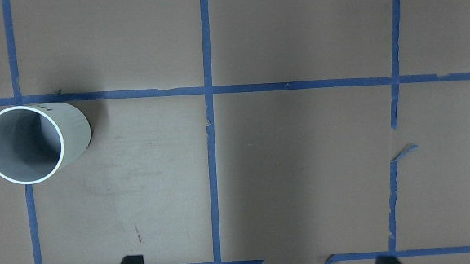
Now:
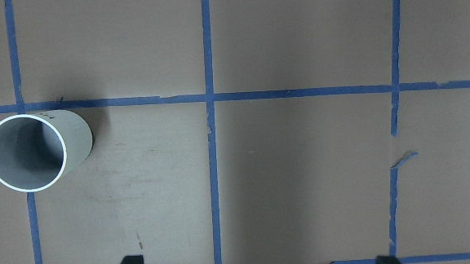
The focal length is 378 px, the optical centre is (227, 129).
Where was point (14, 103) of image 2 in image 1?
[11, 95]
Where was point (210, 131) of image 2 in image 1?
[208, 124]
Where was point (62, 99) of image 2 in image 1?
[60, 91]
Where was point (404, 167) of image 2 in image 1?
[404, 160]
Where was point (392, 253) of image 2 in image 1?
[391, 247]
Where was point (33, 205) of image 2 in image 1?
[31, 198]
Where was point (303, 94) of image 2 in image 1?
[302, 87]
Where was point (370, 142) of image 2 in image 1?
[369, 134]
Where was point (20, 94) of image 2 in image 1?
[18, 86]
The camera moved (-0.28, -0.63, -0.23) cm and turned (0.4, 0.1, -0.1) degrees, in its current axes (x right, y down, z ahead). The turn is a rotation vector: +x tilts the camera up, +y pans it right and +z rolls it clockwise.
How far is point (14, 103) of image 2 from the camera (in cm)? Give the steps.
Same point in image 1: (11, 95)
Lens distortion: small
Without the rotation = (11, 95) rotated by (-0.4, -0.1, 0.1) degrees = (10, 97)
Shift in y = 97 - 103 = -6 px, too small to triangulate
Estimated depth ≈ 47.8 cm
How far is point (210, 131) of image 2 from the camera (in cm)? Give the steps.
Same point in image 1: (208, 124)
Lens distortion: small
Without the rotation = (208, 124) rotated by (-0.4, -0.1, 0.1) degrees = (207, 127)
Shift in y = 127 - 131 = -4 px, too small to triangulate
Estimated depth ≈ 48.8 cm
